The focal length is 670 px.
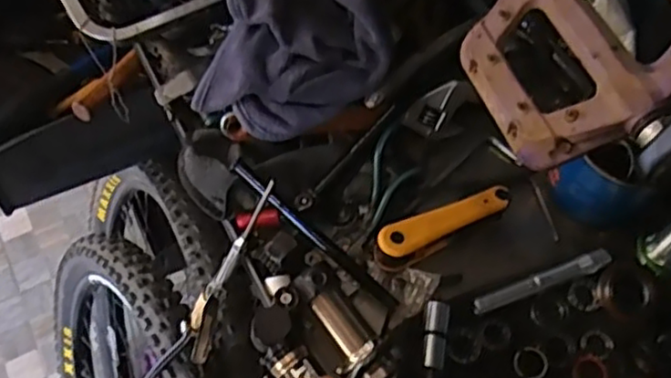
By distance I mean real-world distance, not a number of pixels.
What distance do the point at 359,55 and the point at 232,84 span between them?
0.365 ft

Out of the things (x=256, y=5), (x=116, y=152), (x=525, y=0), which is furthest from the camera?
(x=116, y=152)

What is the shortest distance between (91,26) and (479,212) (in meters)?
0.371

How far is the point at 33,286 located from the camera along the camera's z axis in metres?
1.444

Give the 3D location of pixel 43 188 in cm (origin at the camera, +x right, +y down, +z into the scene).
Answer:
(-36.9, -0.1, 84.3)

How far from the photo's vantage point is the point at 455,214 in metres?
0.573

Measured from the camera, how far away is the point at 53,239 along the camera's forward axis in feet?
4.881

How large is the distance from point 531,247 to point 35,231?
1222 mm

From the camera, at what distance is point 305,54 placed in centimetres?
54.6

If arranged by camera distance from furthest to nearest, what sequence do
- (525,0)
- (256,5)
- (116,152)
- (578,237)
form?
(116,152) → (578,237) → (256,5) → (525,0)

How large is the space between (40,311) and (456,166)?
1086 mm

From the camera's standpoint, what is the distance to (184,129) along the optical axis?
2.074 ft

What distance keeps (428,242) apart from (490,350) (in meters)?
0.103

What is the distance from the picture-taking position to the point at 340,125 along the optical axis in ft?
2.002

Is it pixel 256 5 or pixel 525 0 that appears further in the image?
pixel 256 5

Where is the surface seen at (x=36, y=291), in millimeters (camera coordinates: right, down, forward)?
(-634, 218, 1417)

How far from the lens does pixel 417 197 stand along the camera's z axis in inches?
24.32

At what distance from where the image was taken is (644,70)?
0.274 m

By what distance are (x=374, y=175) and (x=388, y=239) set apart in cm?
6.6

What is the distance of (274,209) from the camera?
1.881 ft

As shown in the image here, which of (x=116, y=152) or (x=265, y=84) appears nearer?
(x=265, y=84)

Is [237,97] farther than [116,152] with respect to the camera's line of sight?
No

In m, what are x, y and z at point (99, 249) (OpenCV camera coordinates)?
(-0.316, 0.081, 0.894)
